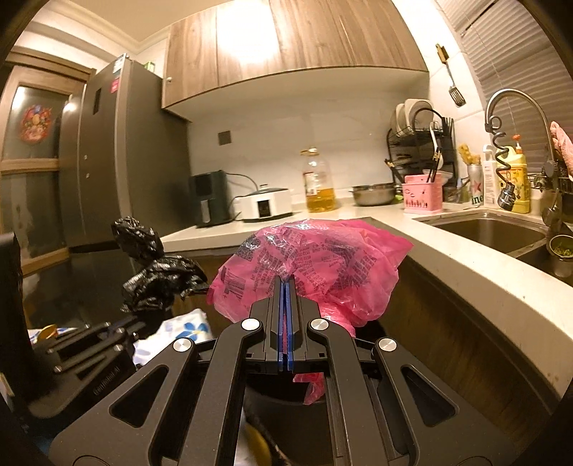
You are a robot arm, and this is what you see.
* **pixel (130,288) depth (from camera):** 14.9 cm
* **z offset the black bag at pixel (154,265) from the pink plastic bag at pixel (315,265):** 4.5 cm
* **farther target (the kitchen counter at pixel (448,258), the oil bottle at pixel (319,183)):** the oil bottle
* **the fridge at pixel (107,161) depth from viewpoint:** 70.4 cm
